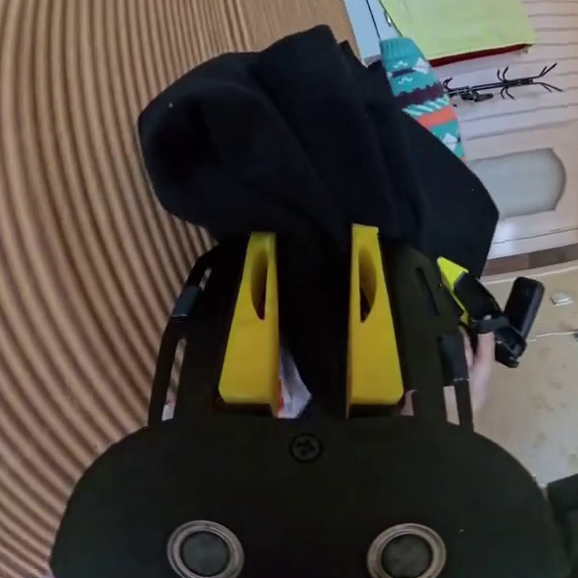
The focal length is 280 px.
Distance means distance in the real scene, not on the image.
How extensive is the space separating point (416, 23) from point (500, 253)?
1.58 metres

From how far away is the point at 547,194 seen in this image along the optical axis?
1237 millimetres

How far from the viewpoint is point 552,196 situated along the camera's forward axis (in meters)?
1.23

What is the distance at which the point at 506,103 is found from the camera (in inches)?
43.18

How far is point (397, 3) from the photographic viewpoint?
871 mm

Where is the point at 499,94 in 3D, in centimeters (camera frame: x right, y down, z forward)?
(125.7, -110.3, 106.5)

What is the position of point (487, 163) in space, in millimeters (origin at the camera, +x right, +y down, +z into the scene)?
(1249, -736, 1334)

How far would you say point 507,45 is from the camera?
0.81 metres

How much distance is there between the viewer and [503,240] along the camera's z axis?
1.51 m

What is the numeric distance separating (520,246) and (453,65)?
129.8 cm

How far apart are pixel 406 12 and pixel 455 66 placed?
485mm

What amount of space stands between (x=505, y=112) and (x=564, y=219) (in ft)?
2.80

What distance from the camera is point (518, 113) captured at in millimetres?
1092

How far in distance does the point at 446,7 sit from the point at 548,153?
1.12m

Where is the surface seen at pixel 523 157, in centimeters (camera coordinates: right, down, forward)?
(147.5, -75.5, 121.1)

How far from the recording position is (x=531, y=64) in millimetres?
883

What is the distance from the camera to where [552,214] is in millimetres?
1276
